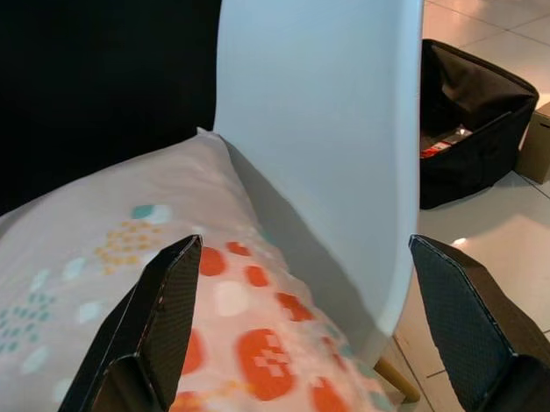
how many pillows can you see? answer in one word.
one
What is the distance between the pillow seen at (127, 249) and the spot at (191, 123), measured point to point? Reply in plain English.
The direct distance between the pillow seen at (127, 249) and the spot at (191, 123) works out to 0.311 metres.
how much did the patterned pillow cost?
i can't tell its price from a photo.
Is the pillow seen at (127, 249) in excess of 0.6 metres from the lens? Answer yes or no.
No
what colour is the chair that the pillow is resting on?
white or pale blue
